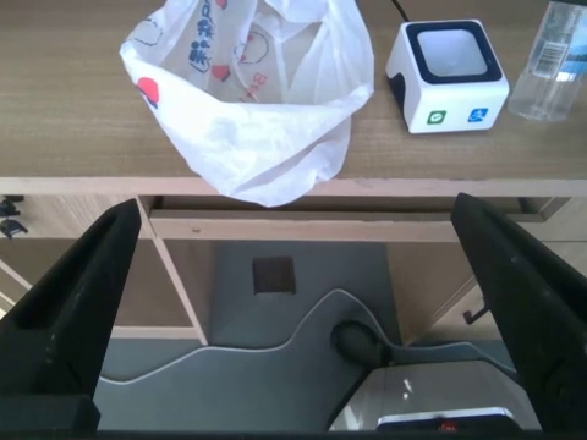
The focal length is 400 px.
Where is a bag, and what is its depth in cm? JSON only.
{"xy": [250, 69], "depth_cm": 50.1}
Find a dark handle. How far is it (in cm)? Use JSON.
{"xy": [10, 226], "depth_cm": 47.9}
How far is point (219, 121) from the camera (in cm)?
34.5
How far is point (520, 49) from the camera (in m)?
0.540
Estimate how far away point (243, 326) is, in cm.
104.5
